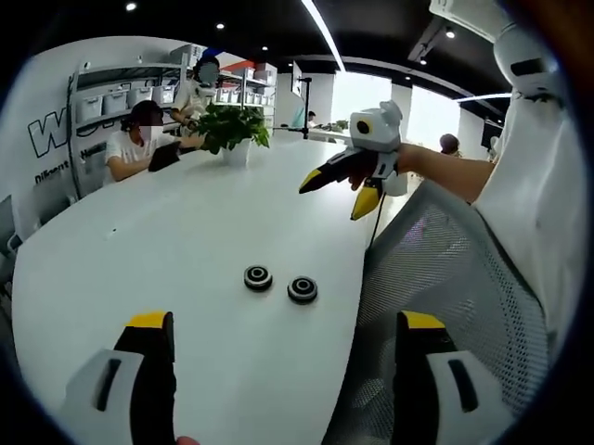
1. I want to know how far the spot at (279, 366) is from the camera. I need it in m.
0.182 metres
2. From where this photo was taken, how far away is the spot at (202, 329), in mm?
211 millimetres
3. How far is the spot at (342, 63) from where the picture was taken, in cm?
377.7 centimetres
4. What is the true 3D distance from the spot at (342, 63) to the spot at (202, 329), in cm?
589.9 centimetres
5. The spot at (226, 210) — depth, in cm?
48.3 centimetres
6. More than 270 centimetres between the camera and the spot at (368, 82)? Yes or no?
yes
